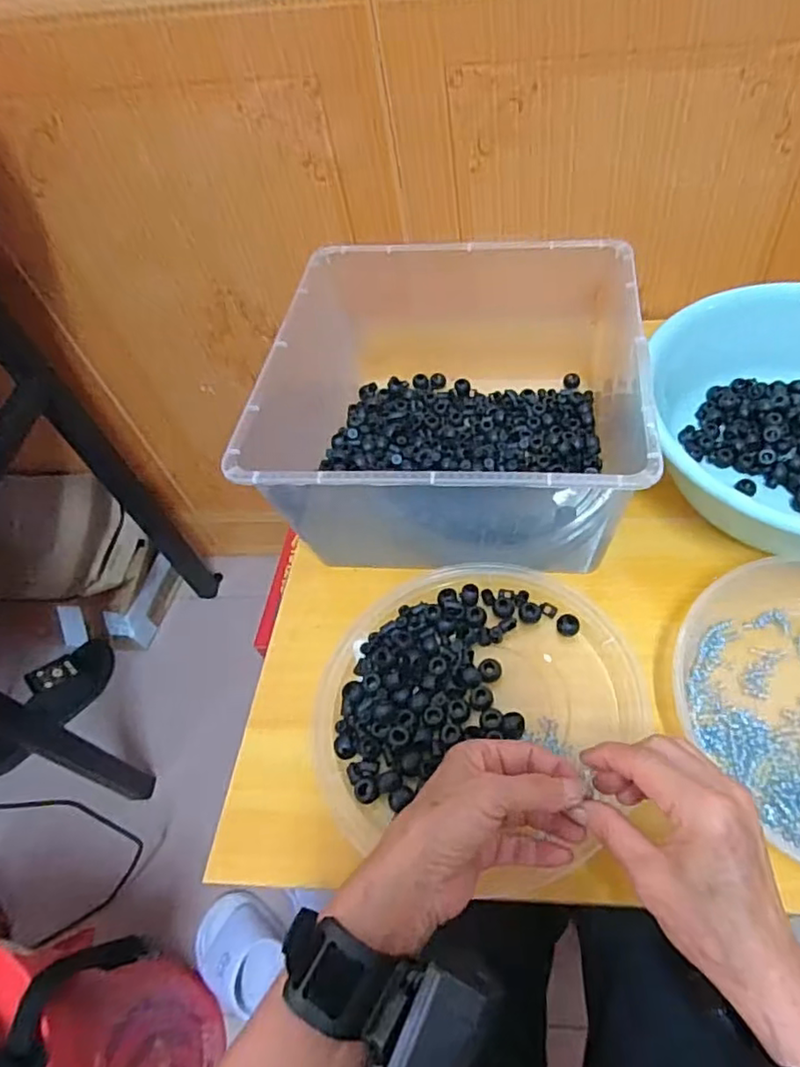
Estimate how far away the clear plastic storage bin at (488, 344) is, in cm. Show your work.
Edges: (222, 460), (663, 463)
Real span: about 39.6 cm
Span in pixels = sqrt((663 - 222)^2 + (463 - 460)^2) = 441 px
Focal length: about 620 px
Depth = focal length * real span / span in pixels = 620 * 39.6 / 441 = 55.7 cm
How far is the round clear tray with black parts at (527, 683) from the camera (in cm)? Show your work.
Edges: (314, 731), (655, 731)
Real span: about 25.0 cm
Span in pixels = 655 - 314 = 341 px
Depth = focal length * real span / span in pixels = 620 * 25.0 / 341 = 45.5 cm
